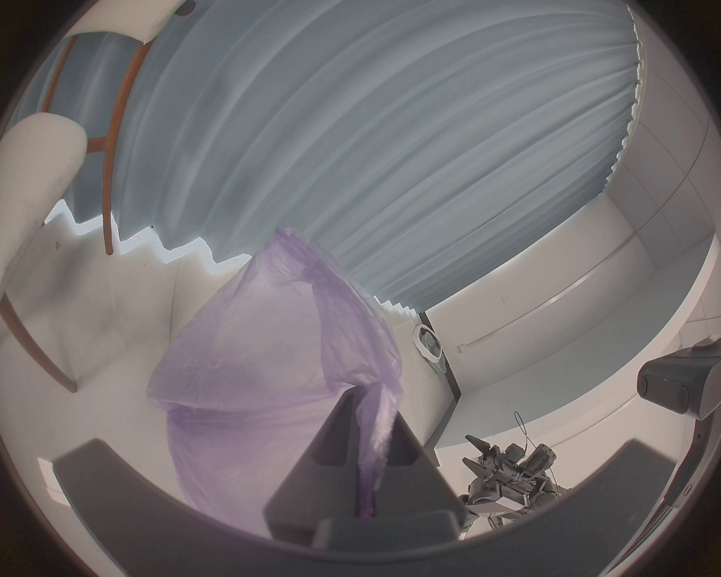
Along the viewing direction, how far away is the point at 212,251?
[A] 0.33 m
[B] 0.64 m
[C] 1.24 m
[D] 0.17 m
[B]
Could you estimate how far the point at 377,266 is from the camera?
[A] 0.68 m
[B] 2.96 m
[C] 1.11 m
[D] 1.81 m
[C]
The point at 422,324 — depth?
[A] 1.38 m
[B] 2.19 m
[B]
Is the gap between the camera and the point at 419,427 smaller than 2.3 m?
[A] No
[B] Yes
[B]
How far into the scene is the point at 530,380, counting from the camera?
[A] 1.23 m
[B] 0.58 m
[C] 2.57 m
[A]
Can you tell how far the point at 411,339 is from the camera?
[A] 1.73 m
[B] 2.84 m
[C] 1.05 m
[A]
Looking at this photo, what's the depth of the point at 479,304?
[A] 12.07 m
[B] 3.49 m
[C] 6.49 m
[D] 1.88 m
[D]
